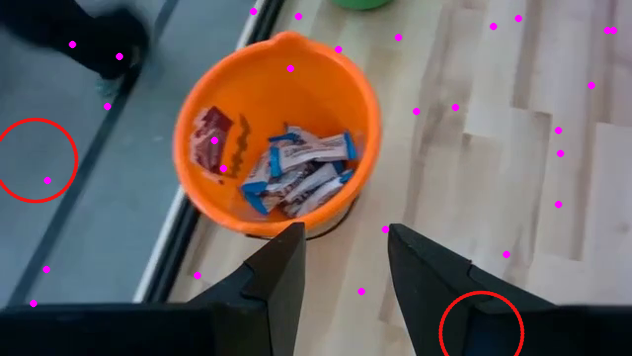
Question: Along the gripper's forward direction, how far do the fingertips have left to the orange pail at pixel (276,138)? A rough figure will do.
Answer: 27 centimetres

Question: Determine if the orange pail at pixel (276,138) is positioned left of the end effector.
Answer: yep

